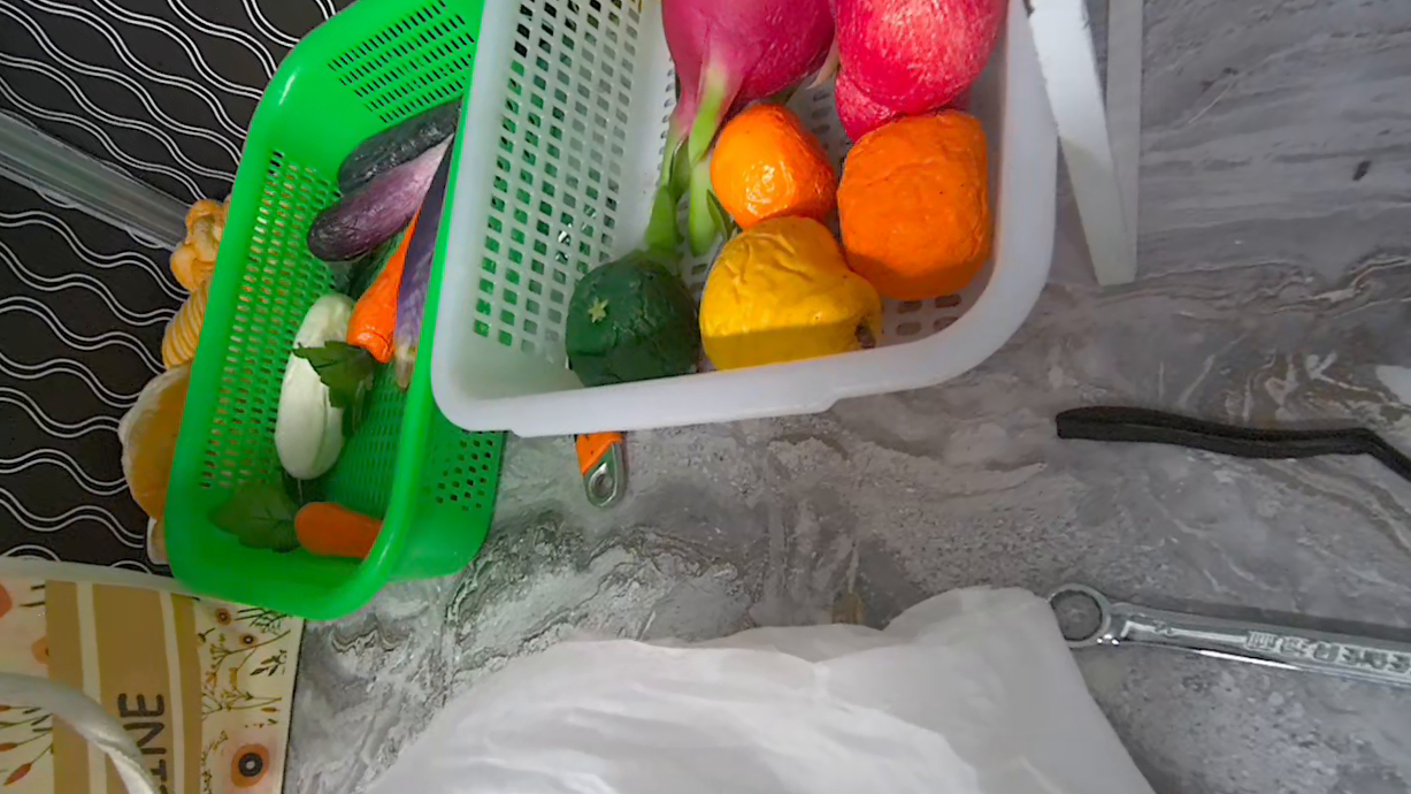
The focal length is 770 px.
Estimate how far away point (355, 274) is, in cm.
60.7
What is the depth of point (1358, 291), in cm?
25.2
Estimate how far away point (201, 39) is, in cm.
59.9
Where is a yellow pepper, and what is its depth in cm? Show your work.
Position in the image: (785, 306)
Opposite edges: (702, 301), (862, 278)
Apparent size = √((862 − 702)² + (301 − 278)²) = 162 px
Actual size ≈ 6.2 cm
Distance from the camera = focal length × actual size ÷ apparent size = 770 × 6.2 ÷ 162 = 29.5 cm
